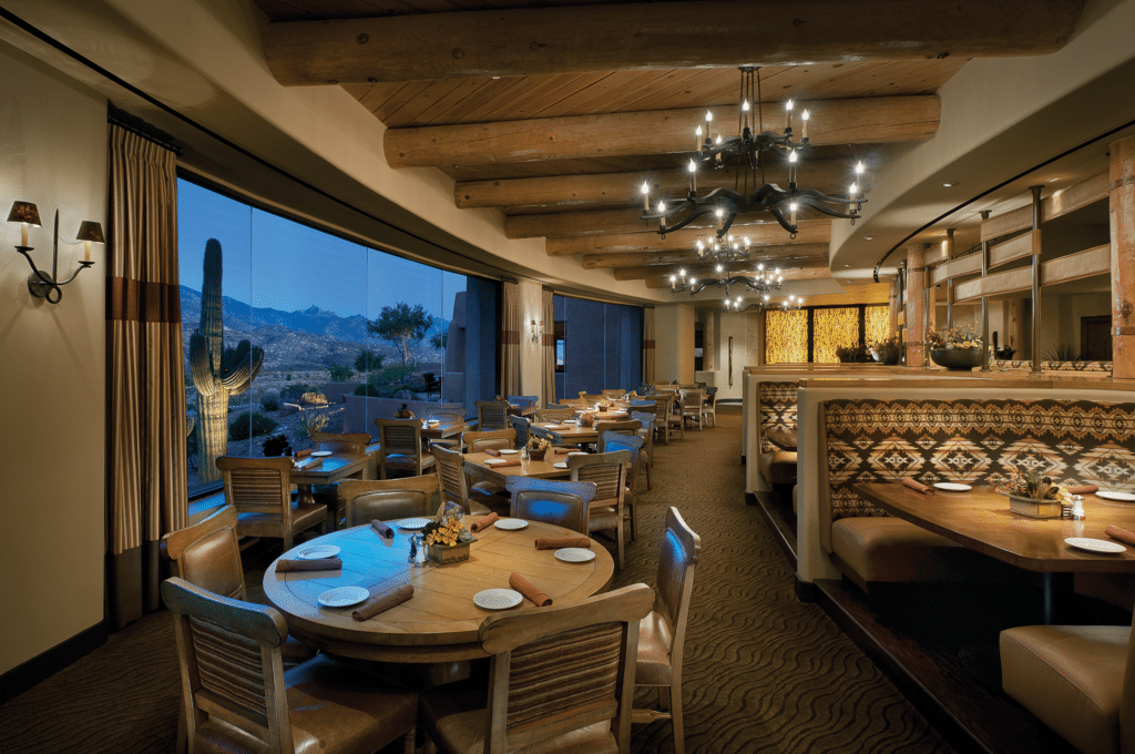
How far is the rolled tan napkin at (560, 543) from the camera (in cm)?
239.6
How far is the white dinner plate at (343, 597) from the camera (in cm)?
185.2
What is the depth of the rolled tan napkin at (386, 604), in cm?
178.4
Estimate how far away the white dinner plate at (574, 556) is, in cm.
226.4
